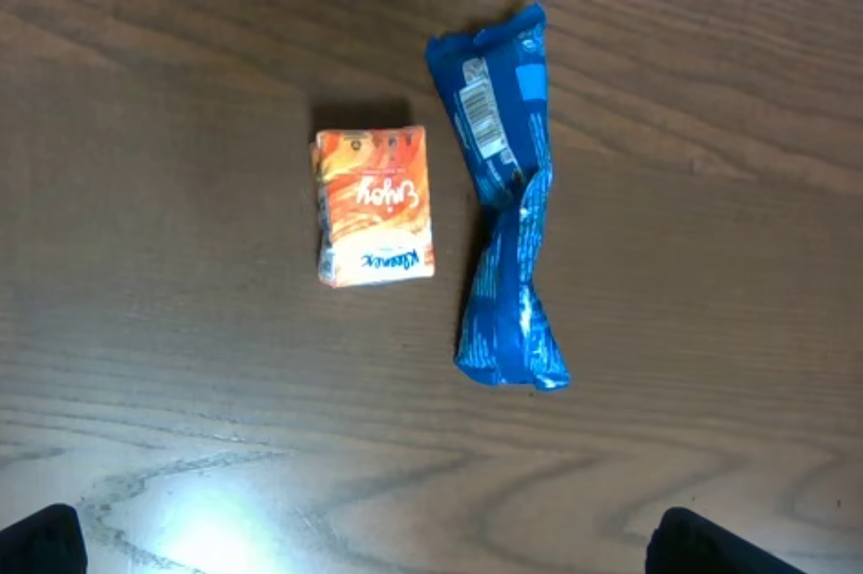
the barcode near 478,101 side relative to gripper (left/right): right
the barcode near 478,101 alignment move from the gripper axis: 6 centimeters to the right and 5 centimeters up
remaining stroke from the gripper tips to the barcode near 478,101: 24 centimeters
